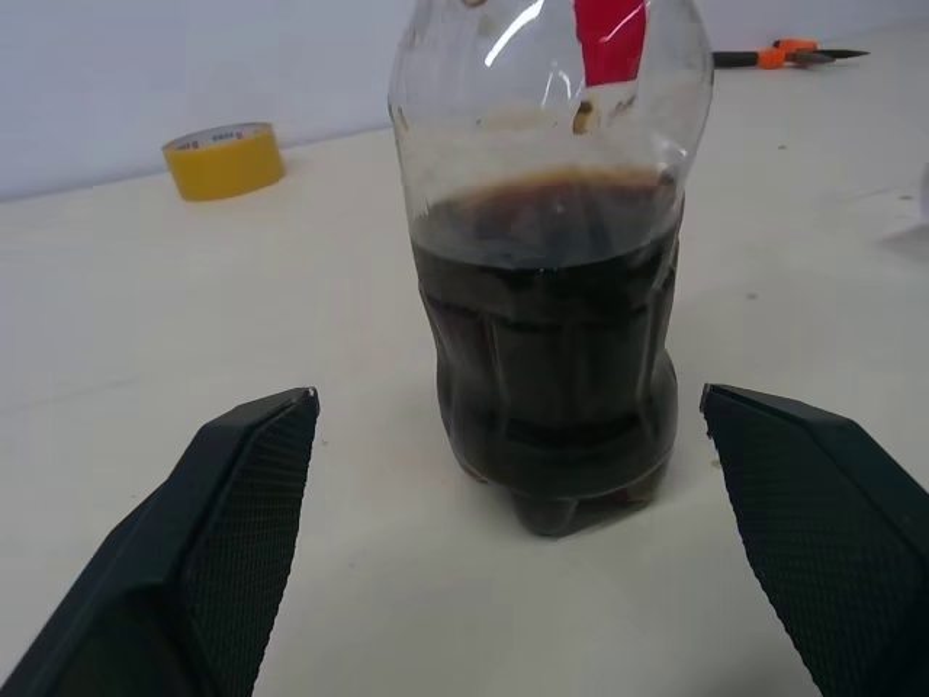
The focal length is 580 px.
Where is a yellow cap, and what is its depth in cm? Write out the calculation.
Location: (227, 160)
Endpoints: (173, 174), (277, 148)
Span in the image = sqrt((277 - 173)^2 + (174 - 148)^2) = 107 px
Physical span: about 8.5 cm
Depth = focal length * physical span / span in the image = 580 * 8.5 / 107 = 46.1 cm
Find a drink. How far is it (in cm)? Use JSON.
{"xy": [546, 272], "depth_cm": 11.0}
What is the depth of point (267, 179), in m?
0.48
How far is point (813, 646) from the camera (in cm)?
7.4
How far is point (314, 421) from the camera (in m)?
0.10
